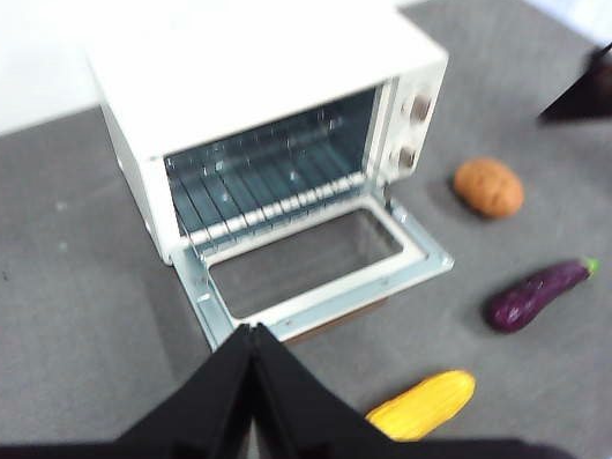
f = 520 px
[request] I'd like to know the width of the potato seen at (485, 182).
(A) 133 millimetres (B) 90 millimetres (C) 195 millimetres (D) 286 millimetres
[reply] B
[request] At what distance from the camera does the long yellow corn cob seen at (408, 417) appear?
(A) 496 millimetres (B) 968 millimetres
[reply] A
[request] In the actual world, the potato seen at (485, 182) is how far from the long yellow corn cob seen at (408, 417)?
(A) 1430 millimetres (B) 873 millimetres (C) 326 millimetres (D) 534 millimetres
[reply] C
